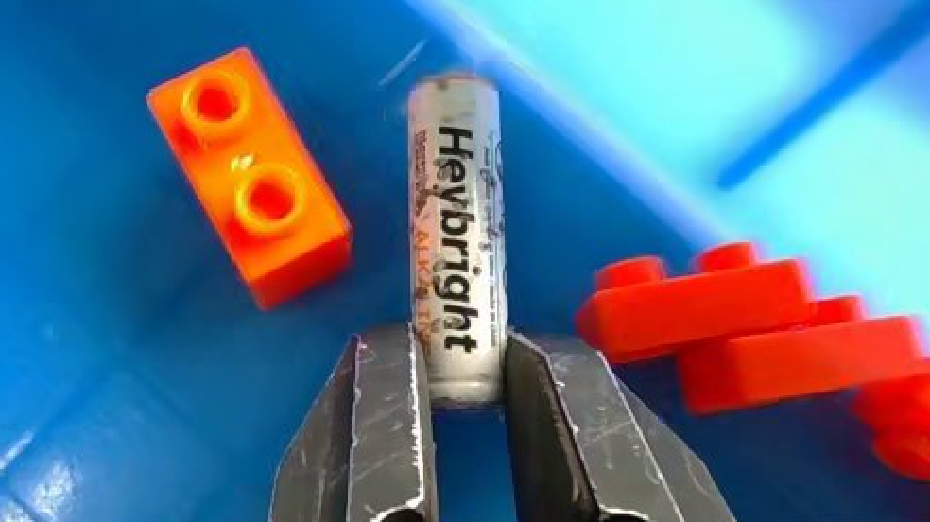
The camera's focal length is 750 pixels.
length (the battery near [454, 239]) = 47 millimeters
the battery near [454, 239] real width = 13 millimeters
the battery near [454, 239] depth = 102 millimeters
